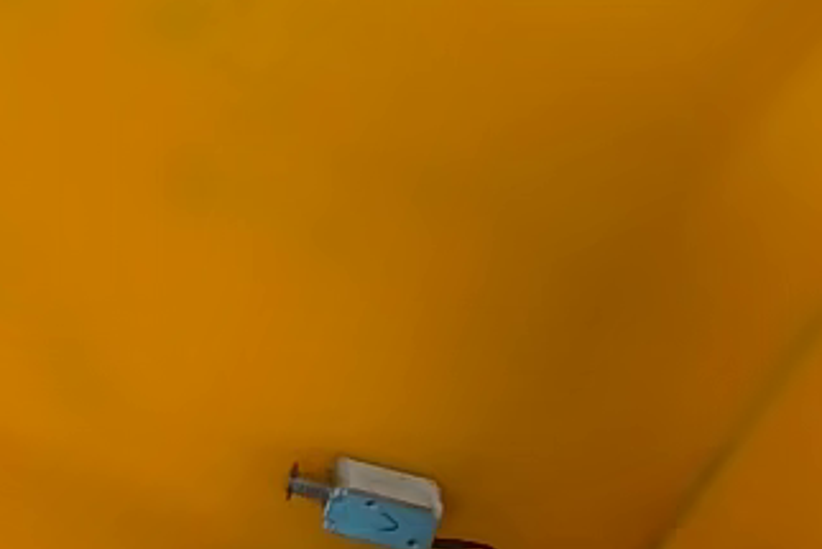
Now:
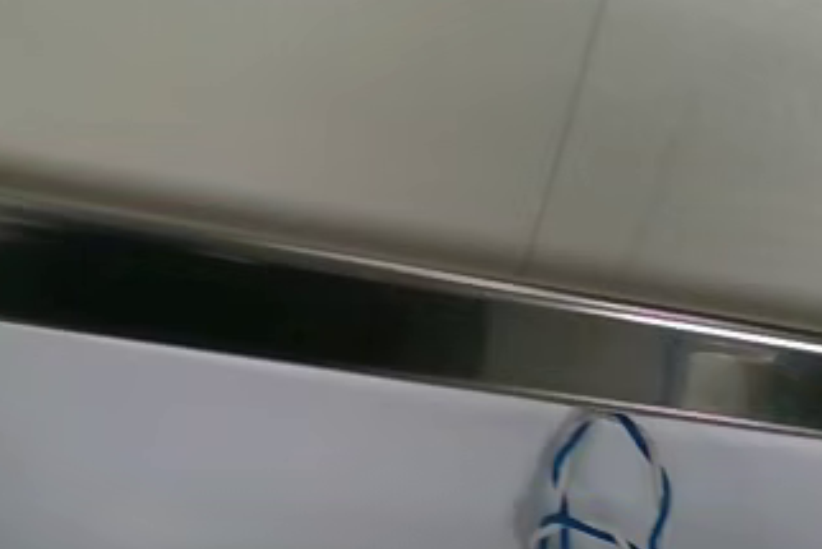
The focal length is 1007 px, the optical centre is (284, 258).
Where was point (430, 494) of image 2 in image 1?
out of view
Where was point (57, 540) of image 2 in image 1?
out of view
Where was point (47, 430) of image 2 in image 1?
out of view
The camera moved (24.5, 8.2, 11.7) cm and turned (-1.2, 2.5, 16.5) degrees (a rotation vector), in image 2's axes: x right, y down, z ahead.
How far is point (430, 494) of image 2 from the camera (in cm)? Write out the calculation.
In image 1: out of view, so can't triangulate
Depth: about 13.9 cm
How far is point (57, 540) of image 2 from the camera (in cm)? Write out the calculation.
In image 1: out of view, so can't triangulate
Depth: about 13.4 cm
